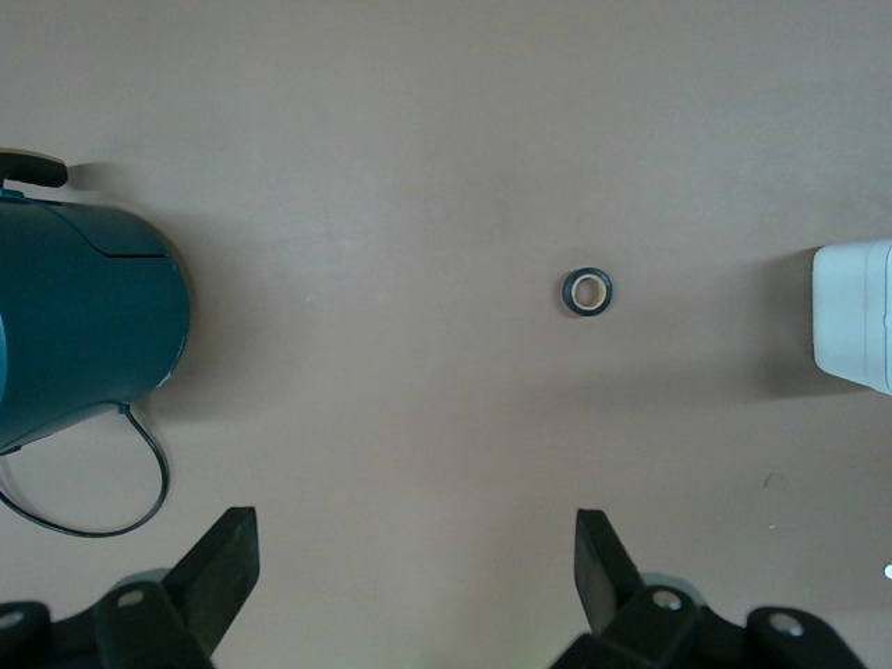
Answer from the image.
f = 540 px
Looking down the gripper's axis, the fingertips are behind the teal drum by 29 centimetres.
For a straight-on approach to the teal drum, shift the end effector 30 centimetres to the left and 5 centimetres up.
